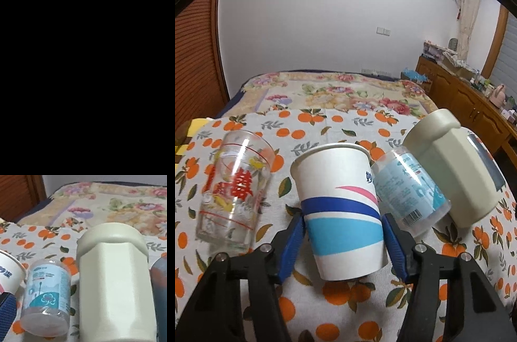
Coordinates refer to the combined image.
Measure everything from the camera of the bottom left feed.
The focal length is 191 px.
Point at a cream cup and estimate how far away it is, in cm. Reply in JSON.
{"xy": [116, 294], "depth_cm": 15.6}
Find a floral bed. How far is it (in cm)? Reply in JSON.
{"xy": [146, 204], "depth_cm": 104.6}
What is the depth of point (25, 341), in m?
0.19
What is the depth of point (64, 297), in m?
0.20
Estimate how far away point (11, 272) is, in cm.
22.1
